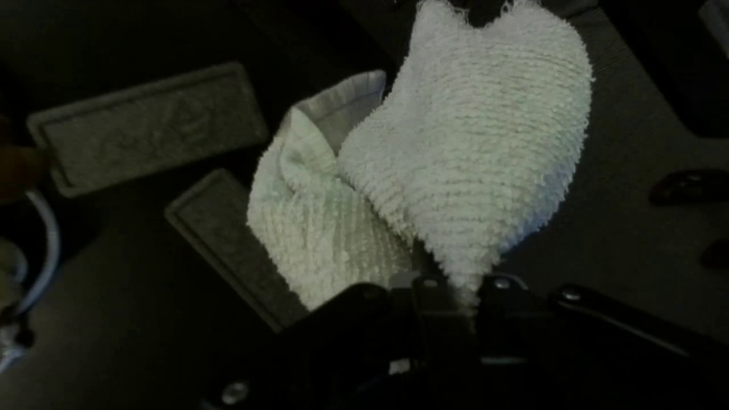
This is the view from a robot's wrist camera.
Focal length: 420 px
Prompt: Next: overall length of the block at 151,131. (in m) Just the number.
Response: 0.129

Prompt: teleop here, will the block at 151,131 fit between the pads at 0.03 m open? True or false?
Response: false

